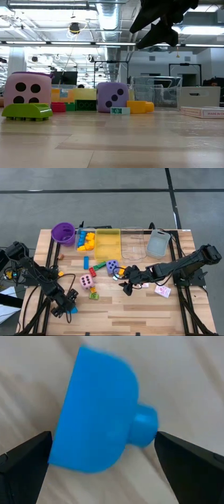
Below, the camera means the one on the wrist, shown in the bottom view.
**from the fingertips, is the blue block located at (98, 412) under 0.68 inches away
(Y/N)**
N

